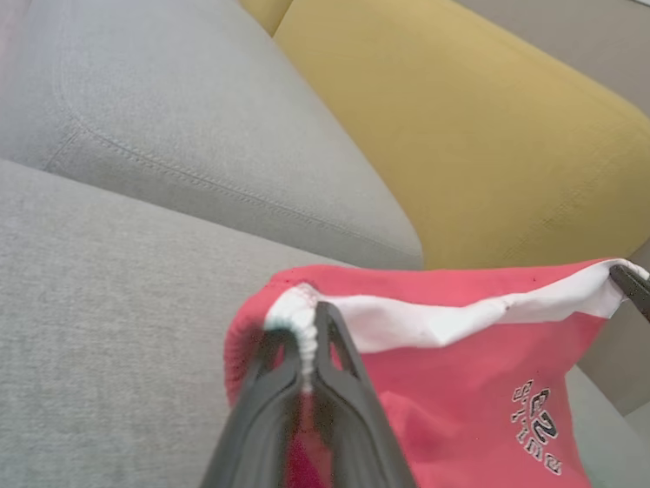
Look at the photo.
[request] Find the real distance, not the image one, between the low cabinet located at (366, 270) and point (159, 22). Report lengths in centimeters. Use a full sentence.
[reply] This image doesn't seem to have a low cabinet in it.
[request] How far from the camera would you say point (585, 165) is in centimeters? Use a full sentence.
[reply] The range from the camera to point (585, 165) is 62.3 centimeters.
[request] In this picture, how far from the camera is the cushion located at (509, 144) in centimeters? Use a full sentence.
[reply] The cushion located at (509, 144) appears at a camera distance of 69.9 centimeters.
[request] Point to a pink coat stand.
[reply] There isn't a pink coat stand in this view.
